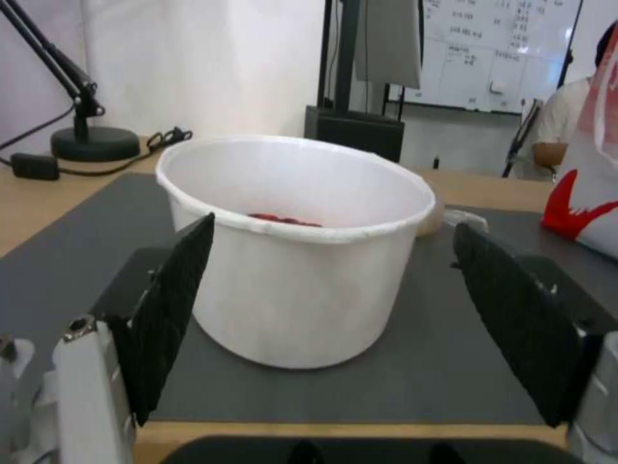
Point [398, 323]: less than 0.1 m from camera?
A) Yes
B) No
B
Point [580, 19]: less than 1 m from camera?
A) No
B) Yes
A
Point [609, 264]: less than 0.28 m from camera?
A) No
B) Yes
A
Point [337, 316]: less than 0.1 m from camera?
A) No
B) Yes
A
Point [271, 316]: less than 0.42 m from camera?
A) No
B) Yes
B
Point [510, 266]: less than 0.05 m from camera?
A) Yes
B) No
B
